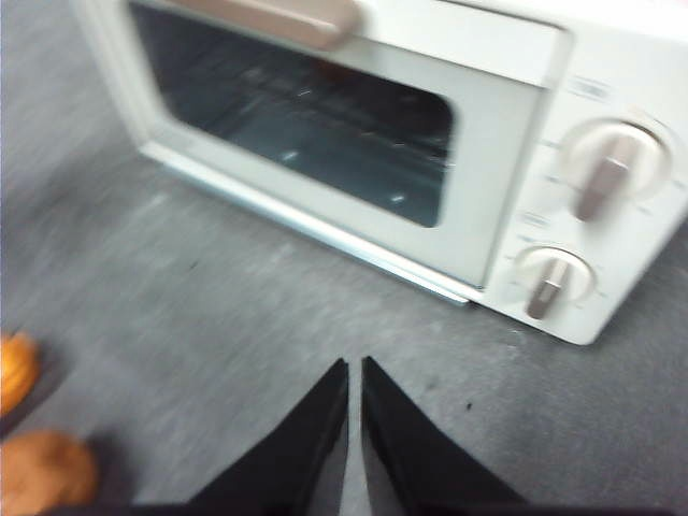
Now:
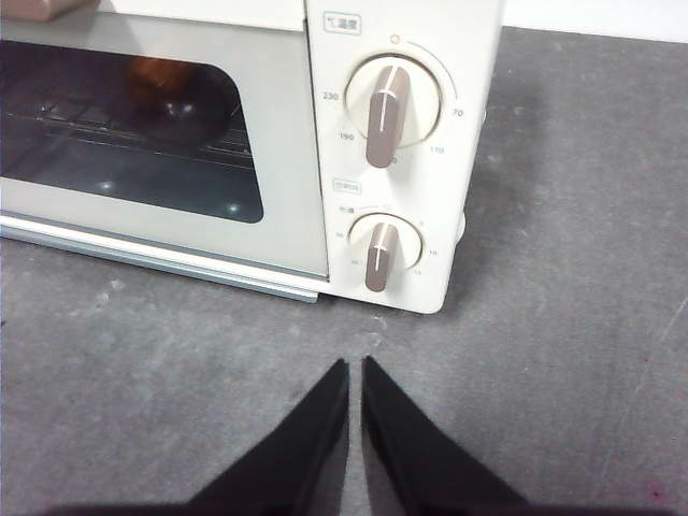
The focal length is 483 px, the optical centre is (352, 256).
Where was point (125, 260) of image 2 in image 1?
[297, 230]
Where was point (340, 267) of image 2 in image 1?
[498, 283]
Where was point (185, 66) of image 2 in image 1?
[411, 91]
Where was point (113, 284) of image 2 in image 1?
[283, 249]
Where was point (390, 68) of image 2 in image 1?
[625, 137]
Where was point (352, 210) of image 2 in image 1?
[529, 240]
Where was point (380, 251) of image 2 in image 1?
[552, 286]
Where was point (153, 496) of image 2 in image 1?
hidden
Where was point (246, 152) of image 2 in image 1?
[440, 166]
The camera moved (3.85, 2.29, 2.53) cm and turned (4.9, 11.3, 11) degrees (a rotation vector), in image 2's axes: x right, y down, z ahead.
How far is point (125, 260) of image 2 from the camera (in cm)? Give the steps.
In image 1: (297, 230)
Lens distortion: small
Without the rotation = (297, 230) rotated by (-4.9, -11.3, -11) degrees = (197, 292)
Disparity in x = 197 - 125 = 72 px
Pixels from centre = 197 - 352 = -155 px
Depth = (focal length · move right - pixels from centre · move ahead) / disparity = (483 · 3.85 - (-155) · 2.53) / 72 = (1859.55 - (-392.15)) / 72 = 2251.7 / 72 = 31.3 cm
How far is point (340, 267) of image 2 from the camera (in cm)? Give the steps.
In image 1: (498, 283)
Lens distortion: small
Without the rotation = (498, 283) rotated by (-4.9, -11.3, -11) degrees = (406, 304)
Disparity in x = 406 - 340 = 66 px
Pixels from centre = 406 - 352 = 54 px
Depth = (focal length · move right - pixels from centre · move ahead) / disparity = (483 · 3.85 - 54 · 2.53) / 66 = (1859.55 - 136.62) / 66 = 1722.93 / 66 = 26.1 cm
